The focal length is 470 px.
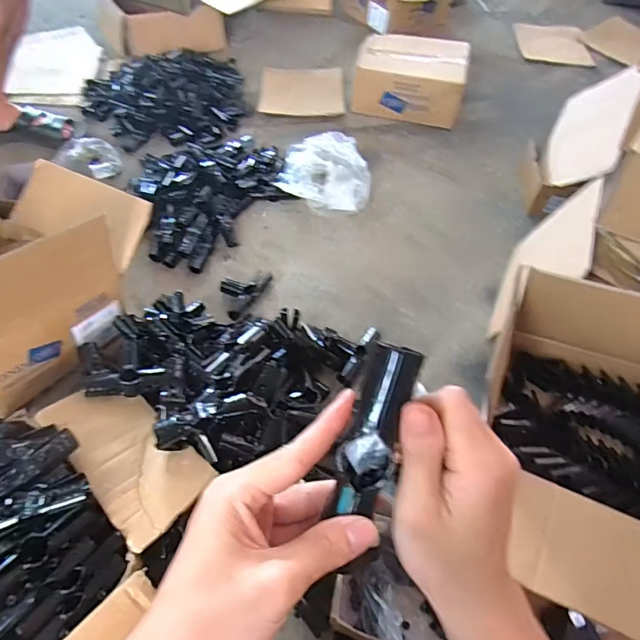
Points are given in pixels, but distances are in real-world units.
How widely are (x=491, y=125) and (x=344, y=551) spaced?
5.061 feet

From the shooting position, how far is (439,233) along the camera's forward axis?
118.7cm

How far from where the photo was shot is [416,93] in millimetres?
1468

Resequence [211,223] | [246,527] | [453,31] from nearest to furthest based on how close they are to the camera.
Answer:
[246,527] < [211,223] < [453,31]

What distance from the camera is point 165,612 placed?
0.215 meters

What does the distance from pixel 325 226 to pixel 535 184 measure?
57.1 centimetres

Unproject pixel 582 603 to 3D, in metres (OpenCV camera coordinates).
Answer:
(0.293, 0.317, 0.528)

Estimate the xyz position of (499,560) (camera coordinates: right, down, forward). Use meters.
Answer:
(0.099, 0.133, 0.262)

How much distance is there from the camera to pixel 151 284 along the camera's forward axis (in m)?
1.029

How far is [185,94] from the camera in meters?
1.416

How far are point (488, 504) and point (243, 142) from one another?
1271 millimetres

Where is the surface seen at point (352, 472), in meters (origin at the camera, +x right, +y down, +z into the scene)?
(0.018, 0.084, 0.261)

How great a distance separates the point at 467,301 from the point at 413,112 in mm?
743

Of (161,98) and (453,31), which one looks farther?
(453,31)

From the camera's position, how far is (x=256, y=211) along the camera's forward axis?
1.191m

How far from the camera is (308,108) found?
149.1cm

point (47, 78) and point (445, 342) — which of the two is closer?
point (445, 342)

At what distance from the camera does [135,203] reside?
87.6 centimetres

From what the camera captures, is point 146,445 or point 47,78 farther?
point 47,78

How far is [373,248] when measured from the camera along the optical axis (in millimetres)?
1152

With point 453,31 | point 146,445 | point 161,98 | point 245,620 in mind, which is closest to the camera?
point 245,620

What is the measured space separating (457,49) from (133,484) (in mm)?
1532

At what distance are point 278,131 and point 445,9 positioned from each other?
3.895ft
